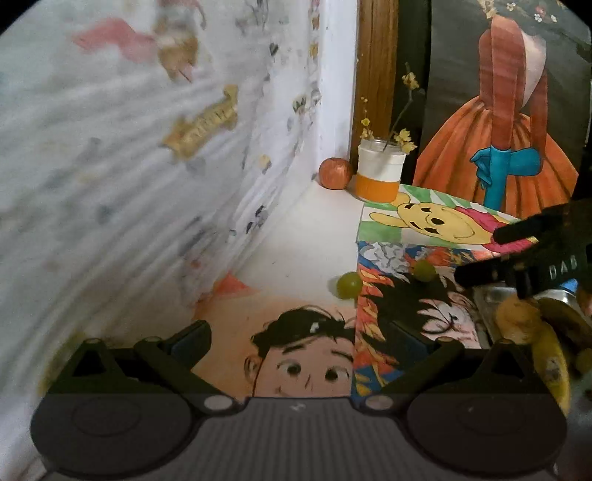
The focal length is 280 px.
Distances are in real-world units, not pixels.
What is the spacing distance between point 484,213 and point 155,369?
1.998ft

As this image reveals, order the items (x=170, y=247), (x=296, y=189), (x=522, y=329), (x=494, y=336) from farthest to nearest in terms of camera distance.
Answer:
(x=296, y=189) > (x=494, y=336) > (x=522, y=329) > (x=170, y=247)

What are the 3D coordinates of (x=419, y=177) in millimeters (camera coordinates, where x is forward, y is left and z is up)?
(735, -359, 229)

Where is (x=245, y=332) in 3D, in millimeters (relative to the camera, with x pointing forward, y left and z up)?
(219, 43, -64)

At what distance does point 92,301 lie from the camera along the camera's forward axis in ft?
0.28

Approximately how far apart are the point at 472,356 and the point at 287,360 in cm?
14.9

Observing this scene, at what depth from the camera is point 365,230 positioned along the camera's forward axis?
0.39 meters

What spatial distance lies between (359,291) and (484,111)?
2.320 feet

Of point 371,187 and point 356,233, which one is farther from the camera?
point 371,187

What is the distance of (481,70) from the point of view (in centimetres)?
49.8

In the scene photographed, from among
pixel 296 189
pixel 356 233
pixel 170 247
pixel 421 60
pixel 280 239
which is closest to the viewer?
pixel 170 247

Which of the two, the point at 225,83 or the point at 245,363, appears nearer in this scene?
the point at 225,83

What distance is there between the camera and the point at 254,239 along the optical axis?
31.6 centimetres

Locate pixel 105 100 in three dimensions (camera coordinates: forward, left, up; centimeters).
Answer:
(7.0, 7.1, 5.7)

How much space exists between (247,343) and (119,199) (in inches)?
6.05

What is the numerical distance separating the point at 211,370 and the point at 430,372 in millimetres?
161

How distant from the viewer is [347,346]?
21.4cm

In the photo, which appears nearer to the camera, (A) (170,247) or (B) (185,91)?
(B) (185,91)

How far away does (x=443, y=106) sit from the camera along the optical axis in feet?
1.96

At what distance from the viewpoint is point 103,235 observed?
0.291 feet

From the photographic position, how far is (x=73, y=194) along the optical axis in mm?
70

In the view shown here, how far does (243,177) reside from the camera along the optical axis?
0.726ft

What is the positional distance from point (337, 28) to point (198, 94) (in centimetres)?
48.6
